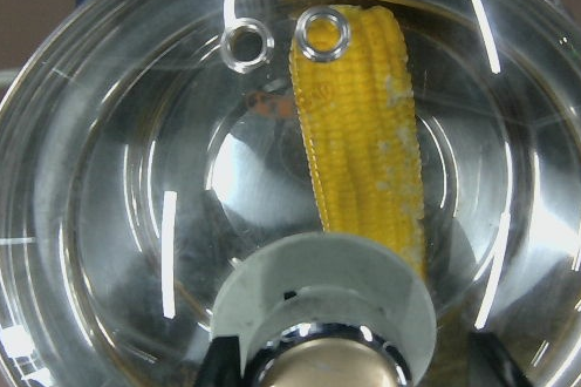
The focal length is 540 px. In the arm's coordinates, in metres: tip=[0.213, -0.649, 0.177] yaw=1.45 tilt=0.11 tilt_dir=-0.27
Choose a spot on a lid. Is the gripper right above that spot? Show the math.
Lid: pixel (149, 148)
Where the gripper would land: (354, 359)
Error right in the picture ≈ -0.081 m
Error up in the picture ≈ 0.049 m
Picture right, in the arm's axes = (cos(yaw), sin(yaw)) = (cos(1.45), sin(1.45)) = (0.121, 0.993)
Picture up, in the arm's axes = (-sin(yaw), cos(yaw)) = (-0.993, 0.121)
Move = error right × picture right + error up × picture up = -0.081 × (0.121, 0.993) + 0.049 × (-0.993, 0.121) = (-0.058, -0.075) m
Goal = tip + move = (0.213, -0.649) + (-0.058, -0.075) = (0.155, -0.724) m
Length of the move = √((-0.058)² + (-0.075)²) = 0.095 m
Lined up (within 0.02 m)? 0.095 ≥ 0.02, so no
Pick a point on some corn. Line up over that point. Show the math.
Corn: pixel (354, 99)
Where the gripper would land: (354, 359)
Error right in the picture ≈ 0.005 m
Error up in the picture ≈ 0.068 m
Picture right, in the arm's axes = (cos(yaw), sin(yaw)) = (cos(1.45), sin(1.45)) = (0.121, 0.993)
Picture up, in the arm's axes = (-sin(yaw), cos(yaw)) = (-0.993, 0.121)
Move = error right × picture right + error up × picture up = 0.005 × (0.121, 0.993) + 0.068 × (-0.993, 0.121) = (-0.067, 0.013) m
Goal = tip + move = (0.213, -0.649) + (-0.067, 0.013) = (0.146, -0.636) m
Length of the move = √((-0.067)² + 0.013²) = 0.068 m
Lined up to begin with (within 0.02 m)? 0.068 ≥ 0.02, so no
